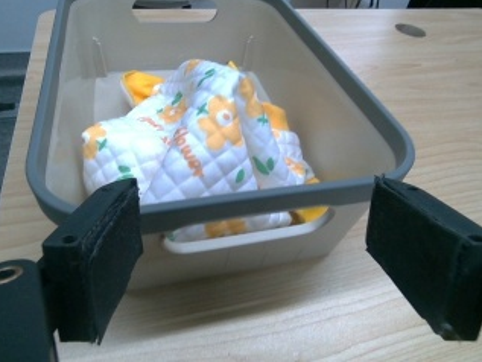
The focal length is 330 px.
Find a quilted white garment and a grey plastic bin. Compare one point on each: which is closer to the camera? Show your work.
Quilted white garment: pixel (195, 142), depth: about 16.7 cm
Grey plastic bin: pixel (356, 142), depth: about 21.7 cm
Comparison: 16.7 < 21.7
Closer: quilted white garment
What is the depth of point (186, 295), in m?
0.20
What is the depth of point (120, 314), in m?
0.19
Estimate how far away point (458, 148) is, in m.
0.33
